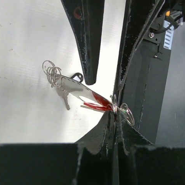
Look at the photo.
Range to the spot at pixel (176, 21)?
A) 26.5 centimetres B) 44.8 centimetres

B

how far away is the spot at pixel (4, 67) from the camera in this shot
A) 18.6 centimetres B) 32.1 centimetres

B

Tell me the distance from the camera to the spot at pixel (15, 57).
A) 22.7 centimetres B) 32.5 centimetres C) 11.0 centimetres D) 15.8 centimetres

B

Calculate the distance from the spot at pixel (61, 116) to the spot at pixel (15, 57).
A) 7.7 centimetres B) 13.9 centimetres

B

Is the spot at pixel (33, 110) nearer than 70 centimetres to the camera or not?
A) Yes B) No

A

